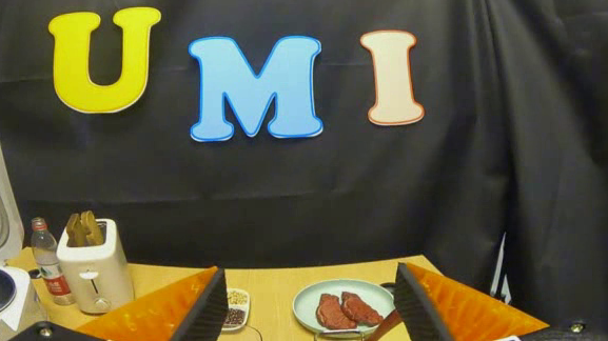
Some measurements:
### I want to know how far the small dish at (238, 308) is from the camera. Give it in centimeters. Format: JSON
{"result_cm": 60.4}

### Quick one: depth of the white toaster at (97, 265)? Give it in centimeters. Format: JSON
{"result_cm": 49.4}

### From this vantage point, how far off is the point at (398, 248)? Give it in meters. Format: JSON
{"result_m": 0.942}

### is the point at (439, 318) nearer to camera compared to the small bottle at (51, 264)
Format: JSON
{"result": true}

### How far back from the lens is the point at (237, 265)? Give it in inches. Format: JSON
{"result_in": 34.4}

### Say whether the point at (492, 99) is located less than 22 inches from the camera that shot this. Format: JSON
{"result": false}

